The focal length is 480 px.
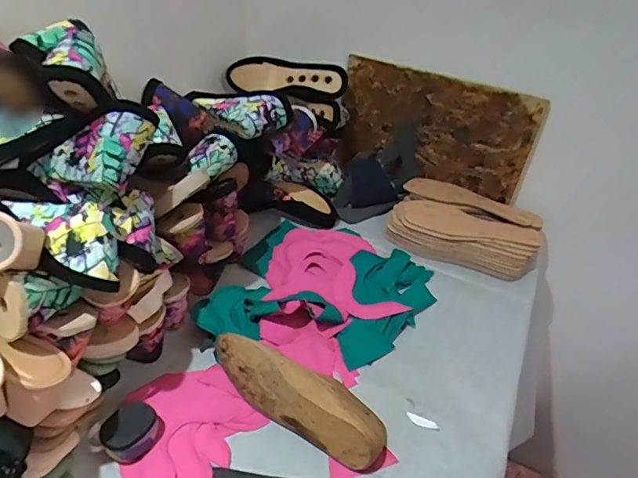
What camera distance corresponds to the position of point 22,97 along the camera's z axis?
1.806ft

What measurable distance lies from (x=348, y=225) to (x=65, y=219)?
0.541 metres

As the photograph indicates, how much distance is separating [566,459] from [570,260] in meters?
0.585

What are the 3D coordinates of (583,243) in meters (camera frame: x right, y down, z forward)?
(0.604, 0.010, 1.104)

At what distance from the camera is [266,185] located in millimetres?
917

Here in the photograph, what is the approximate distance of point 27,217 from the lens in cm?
51.5

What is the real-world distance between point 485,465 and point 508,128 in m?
0.581

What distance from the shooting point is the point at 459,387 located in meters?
0.663

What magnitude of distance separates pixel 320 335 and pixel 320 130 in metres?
0.380

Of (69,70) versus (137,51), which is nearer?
(69,70)

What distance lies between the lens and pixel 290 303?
0.719m

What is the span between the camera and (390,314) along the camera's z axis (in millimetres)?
746

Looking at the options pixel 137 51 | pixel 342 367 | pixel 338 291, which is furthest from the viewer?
pixel 137 51

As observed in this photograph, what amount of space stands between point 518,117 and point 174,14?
0.796 m

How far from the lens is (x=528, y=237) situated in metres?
0.850

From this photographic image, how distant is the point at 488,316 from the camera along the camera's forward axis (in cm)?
75.3

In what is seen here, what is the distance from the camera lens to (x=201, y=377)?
651 millimetres

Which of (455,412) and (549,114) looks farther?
(549,114)

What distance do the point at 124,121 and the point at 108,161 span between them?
1.84 inches

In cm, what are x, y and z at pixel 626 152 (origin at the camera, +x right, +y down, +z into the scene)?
(46.0, -13.0, 72.4)

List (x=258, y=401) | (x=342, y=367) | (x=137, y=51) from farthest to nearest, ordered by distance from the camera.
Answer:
(x=137, y=51)
(x=342, y=367)
(x=258, y=401)

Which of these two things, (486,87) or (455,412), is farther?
(486,87)

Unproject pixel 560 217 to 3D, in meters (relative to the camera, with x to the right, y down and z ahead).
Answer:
(0.521, -0.047, 1.047)
